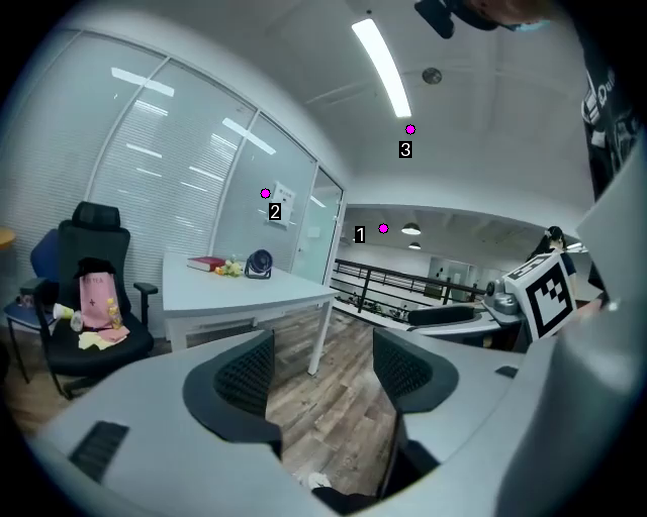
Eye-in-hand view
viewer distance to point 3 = 6.6 ft.
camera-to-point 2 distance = 5.2 ft.
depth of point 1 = 17.0 ft.
